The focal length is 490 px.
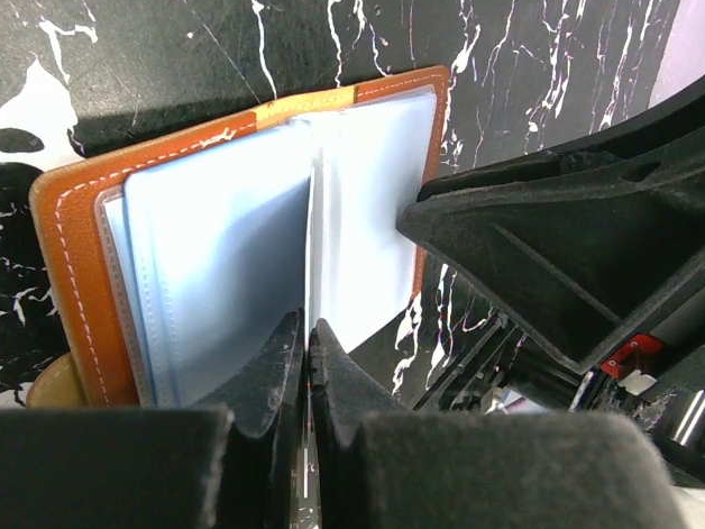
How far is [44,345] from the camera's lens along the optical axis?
4.20 inches

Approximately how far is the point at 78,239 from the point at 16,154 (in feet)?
0.072

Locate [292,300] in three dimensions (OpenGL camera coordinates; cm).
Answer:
(-1.9, -1.1, -15.0)

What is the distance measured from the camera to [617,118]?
1.360ft

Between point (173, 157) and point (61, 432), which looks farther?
point (173, 157)

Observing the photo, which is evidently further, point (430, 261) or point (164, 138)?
point (430, 261)

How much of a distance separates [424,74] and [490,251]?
0.067 m

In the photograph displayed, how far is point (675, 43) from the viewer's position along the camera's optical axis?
0.457 meters

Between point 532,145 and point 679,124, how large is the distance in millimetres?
139

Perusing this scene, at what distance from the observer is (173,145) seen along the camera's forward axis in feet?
0.341

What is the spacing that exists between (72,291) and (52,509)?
71 mm

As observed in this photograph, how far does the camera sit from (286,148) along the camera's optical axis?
0.128 meters

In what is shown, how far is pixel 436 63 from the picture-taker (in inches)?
7.33

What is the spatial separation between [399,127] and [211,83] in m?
0.074

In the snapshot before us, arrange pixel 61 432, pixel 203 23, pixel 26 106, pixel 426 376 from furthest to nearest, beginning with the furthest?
pixel 426 376
pixel 203 23
pixel 26 106
pixel 61 432

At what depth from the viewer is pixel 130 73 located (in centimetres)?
10.0

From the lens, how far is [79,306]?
9.1 centimetres

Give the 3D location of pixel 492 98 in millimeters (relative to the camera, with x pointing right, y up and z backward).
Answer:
(64, 77, -231)

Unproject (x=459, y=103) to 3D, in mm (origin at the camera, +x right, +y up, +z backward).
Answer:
(45, 68, -210)

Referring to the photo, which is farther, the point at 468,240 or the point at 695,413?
the point at 695,413

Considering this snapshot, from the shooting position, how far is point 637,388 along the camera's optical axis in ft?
0.507

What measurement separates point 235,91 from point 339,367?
7.4 centimetres

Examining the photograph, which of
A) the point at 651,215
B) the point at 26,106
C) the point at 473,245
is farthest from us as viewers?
the point at 473,245
